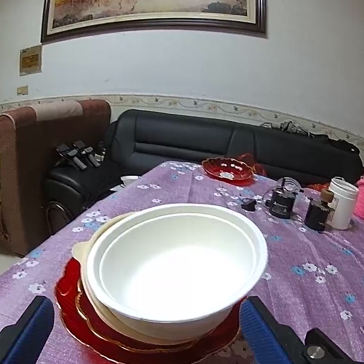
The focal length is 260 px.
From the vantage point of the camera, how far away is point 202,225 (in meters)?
0.261

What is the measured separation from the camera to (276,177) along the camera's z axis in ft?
5.166

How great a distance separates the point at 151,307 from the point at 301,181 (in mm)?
1560

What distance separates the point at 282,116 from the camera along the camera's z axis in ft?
5.714

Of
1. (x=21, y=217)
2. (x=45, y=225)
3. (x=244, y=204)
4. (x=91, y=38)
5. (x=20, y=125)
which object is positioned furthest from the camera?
(x=91, y=38)

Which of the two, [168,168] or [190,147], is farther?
[190,147]

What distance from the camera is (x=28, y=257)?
1.031 feet

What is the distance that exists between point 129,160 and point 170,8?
4.078ft

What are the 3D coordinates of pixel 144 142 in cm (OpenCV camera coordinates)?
(-24.9, -27.6, 173.6)

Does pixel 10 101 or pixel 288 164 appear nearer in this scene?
pixel 288 164

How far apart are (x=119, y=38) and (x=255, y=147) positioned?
134.5 centimetres

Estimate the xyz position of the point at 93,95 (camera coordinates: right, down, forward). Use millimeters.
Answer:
(-720, -762, 2001)

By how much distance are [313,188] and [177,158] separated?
0.873 metres

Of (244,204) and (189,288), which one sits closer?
(189,288)

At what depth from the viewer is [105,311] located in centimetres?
17.5

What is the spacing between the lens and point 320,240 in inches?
18.91

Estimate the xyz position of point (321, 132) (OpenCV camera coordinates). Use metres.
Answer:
(1.044, -0.403, 1.699)

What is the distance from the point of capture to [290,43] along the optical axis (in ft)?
5.131

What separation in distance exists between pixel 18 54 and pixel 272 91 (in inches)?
93.44

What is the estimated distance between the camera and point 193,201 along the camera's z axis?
1.953 ft

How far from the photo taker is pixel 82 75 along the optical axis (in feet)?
6.459

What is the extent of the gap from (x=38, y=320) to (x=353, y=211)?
26.87 inches

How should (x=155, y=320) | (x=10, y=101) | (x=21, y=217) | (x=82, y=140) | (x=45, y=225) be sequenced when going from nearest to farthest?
(x=155, y=320) → (x=21, y=217) → (x=45, y=225) → (x=82, y=140) → (x=10, y=101)
